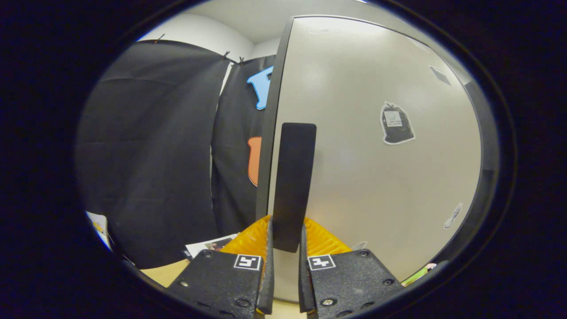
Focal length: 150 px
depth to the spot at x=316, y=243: 3.4 in
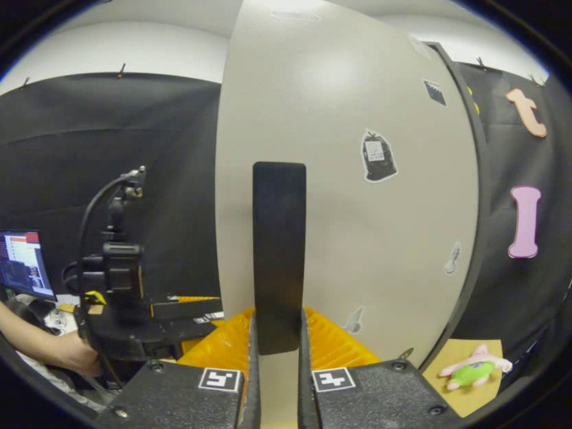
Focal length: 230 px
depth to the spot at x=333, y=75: 6.2 in
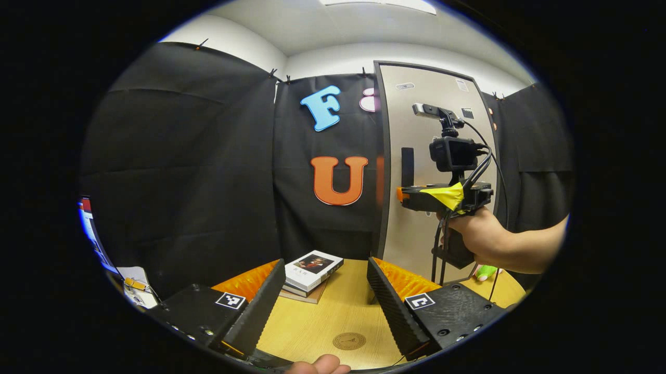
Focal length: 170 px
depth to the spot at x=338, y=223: 35.1 in
